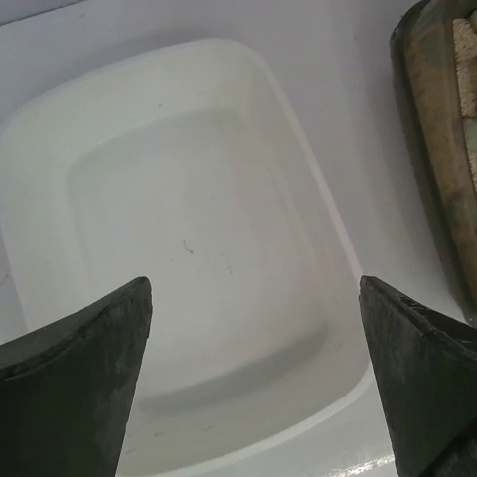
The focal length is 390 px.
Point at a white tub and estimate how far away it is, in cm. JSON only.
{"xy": [165, 168], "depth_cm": 42.1}
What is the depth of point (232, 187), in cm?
41.6
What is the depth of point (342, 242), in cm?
32.8
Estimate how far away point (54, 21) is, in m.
0.46
